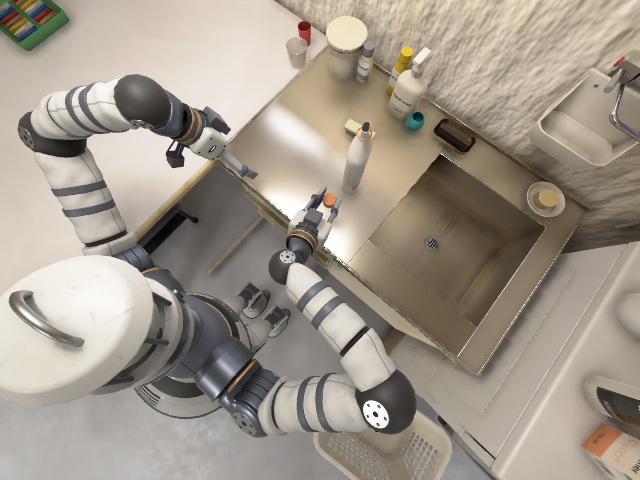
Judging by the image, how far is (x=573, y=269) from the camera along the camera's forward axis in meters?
0.676

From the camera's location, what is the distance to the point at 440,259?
0.912m

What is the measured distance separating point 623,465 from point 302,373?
130.3 centimetres

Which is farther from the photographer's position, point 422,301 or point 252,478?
point 252,478

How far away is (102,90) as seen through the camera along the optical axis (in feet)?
1.164

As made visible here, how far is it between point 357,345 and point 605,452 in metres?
0.512

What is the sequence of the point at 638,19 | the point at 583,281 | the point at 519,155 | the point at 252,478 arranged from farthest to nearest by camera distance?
the point at 252,478, the point at 519,155, the point at 583,281, the point at 638,19

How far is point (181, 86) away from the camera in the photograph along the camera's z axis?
87.8 centimetres

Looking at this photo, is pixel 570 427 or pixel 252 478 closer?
pixel 570 427

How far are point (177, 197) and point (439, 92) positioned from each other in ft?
2.944

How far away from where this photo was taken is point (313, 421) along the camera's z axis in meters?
0.413

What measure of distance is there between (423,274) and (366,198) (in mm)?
361

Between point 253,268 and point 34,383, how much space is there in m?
1.419

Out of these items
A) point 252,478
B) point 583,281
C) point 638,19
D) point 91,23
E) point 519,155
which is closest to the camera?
point 638,19

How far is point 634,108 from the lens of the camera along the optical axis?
20.76 inches

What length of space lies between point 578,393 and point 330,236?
0.630 m

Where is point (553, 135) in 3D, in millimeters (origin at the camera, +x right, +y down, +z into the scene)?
(606, -271, 655)

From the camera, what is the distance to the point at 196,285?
63.18 inches

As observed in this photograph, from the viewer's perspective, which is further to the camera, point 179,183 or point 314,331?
point 314,331

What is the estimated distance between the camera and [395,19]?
0.720 meters

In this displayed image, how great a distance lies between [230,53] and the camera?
0.906 m

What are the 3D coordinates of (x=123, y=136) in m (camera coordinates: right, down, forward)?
(-0.652, -0.344, 0.839)

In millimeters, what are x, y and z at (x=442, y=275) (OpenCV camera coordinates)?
(437, 127, 900)
